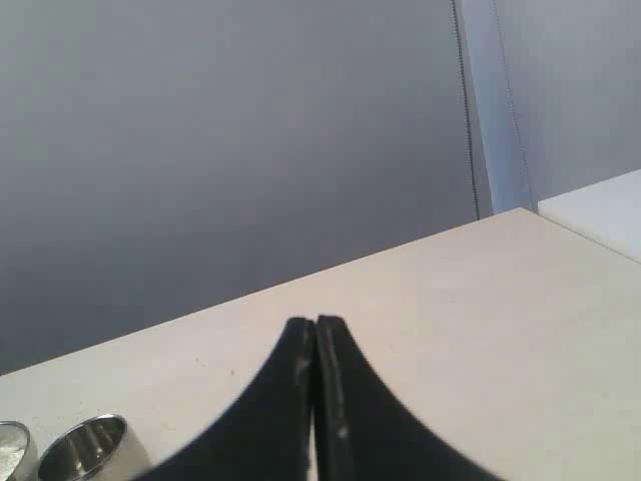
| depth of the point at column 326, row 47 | 771 millimetres |
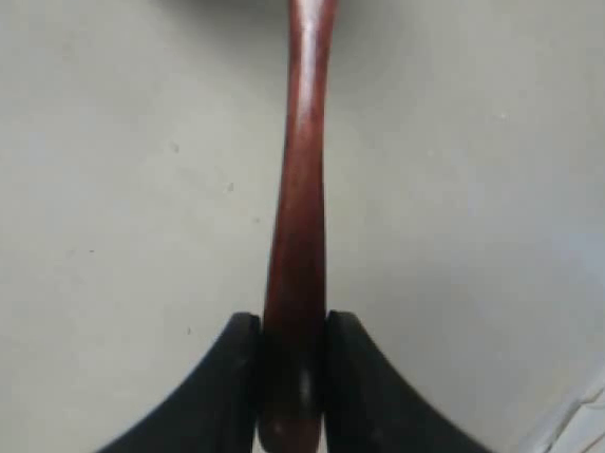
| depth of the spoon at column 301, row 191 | 107 millimetres |
